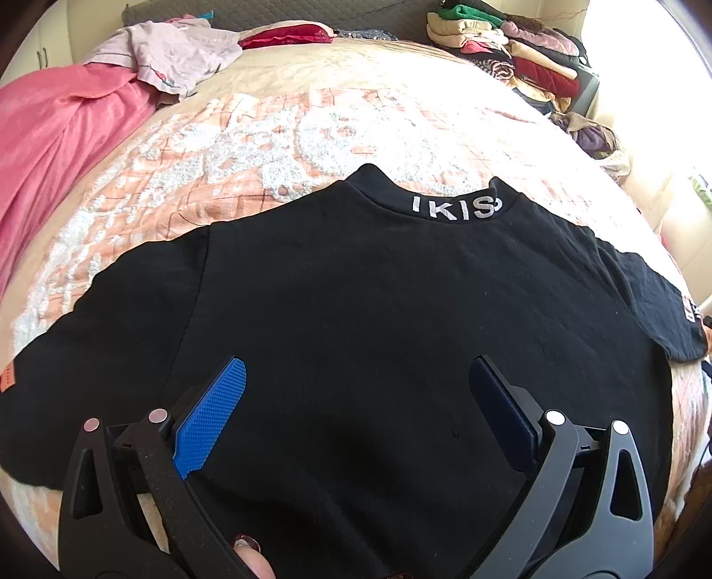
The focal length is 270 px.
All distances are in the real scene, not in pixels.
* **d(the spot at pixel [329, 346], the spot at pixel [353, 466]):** 6.1 centimetres
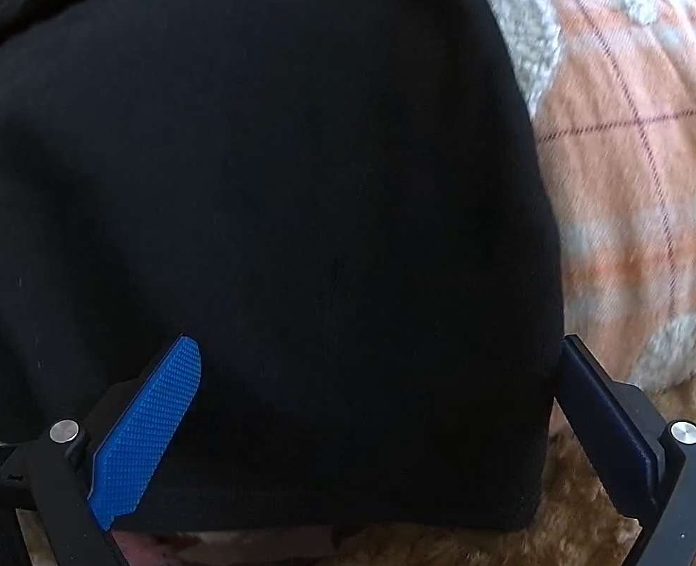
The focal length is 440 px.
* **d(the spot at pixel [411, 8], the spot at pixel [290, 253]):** 8.3 centimetres
